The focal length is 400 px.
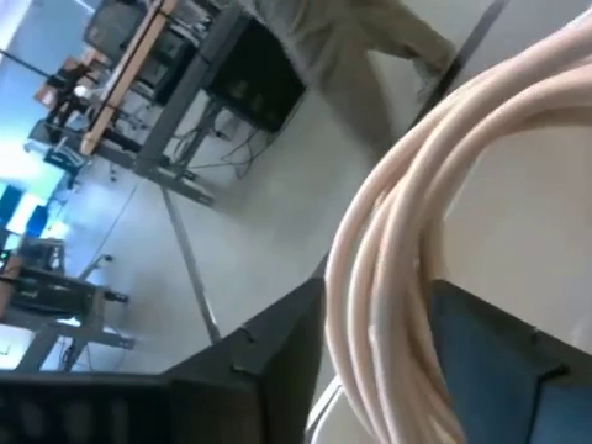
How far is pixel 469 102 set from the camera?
0.110 m

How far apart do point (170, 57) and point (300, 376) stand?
3246 mm

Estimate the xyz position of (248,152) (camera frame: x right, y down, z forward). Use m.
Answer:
(-0.305, -0.458, 2.675)

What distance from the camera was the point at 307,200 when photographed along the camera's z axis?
193.0cm

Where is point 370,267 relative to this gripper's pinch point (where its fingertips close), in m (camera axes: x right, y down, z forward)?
(0.003, -0.007, 0.012)

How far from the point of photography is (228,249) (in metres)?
2.351

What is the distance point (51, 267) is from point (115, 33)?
1959mm

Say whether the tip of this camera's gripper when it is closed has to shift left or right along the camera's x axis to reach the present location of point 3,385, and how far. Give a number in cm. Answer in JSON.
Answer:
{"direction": "left", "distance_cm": 4.6}

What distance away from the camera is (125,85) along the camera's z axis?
234.4cm

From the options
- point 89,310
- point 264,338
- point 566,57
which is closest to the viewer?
point 264,338

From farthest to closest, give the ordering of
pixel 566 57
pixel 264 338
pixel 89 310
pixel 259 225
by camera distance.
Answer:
pixel 89 310 → pixel 259 225 → pixel 566 57 → pixel 264 338

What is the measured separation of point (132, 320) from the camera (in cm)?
308.6

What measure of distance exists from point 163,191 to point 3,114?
1802 millimetres

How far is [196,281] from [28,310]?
3.889 ft

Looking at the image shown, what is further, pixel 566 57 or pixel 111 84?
pixel 111 84

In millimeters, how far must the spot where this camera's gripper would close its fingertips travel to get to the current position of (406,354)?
22

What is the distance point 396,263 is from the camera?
0.364ft

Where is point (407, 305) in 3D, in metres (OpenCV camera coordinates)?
(0.032, 0.024, 0.113)

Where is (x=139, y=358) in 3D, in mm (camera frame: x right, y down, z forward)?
(-1019, 898, 2709)

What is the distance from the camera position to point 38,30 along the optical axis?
12.224 ft

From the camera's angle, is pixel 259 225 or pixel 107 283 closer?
pixel 259 225

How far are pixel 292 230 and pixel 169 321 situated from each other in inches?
46.41

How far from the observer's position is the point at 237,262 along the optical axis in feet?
7.266

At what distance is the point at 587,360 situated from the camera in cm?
5.8

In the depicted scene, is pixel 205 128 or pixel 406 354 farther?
pixel 205 128

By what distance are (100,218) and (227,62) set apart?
3117 millimetres

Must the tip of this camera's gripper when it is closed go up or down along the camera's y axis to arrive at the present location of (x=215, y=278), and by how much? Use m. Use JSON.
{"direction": "down", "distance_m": 0.303}
